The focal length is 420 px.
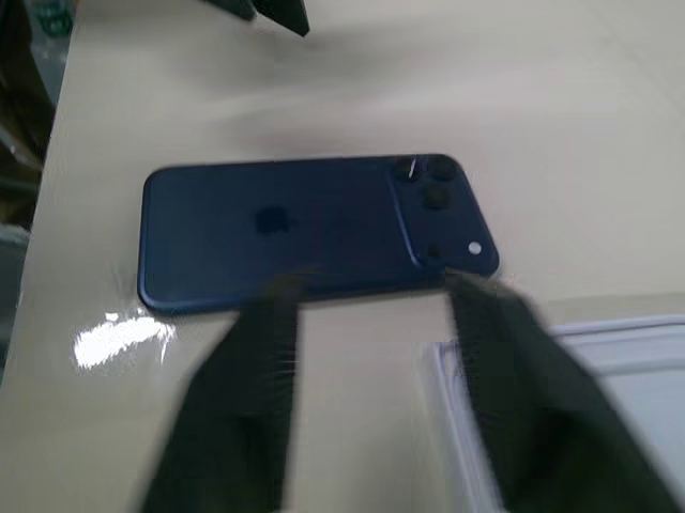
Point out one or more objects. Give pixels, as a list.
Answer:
- phone [310, 229]

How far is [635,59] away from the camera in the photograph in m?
0.322

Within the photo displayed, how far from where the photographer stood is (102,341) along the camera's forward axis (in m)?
0.167

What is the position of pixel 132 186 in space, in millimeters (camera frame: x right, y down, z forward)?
(-101, -35, 208)

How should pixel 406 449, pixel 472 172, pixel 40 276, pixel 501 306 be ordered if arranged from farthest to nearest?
1. pixel 472 172
2. pixel 40 276
3. pixel 406 449
4. pixel 501 306

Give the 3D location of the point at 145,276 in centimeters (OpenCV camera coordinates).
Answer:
(-7.9, 0.8, 17.5)

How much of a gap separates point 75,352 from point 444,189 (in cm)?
17.7

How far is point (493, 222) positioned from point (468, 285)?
13.6cm

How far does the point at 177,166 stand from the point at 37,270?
7.6 cm

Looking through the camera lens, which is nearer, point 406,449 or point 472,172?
point 406,449

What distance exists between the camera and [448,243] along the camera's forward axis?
0.643ft

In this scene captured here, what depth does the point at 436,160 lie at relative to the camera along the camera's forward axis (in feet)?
0.722

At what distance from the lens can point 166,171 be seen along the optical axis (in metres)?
0.200

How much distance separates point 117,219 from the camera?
19.7 centimetres

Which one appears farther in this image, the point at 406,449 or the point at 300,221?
the point at 300,221

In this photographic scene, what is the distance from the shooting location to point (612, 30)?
345 millimetres

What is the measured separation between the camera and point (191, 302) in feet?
0.559

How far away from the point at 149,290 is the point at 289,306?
0.352 feet
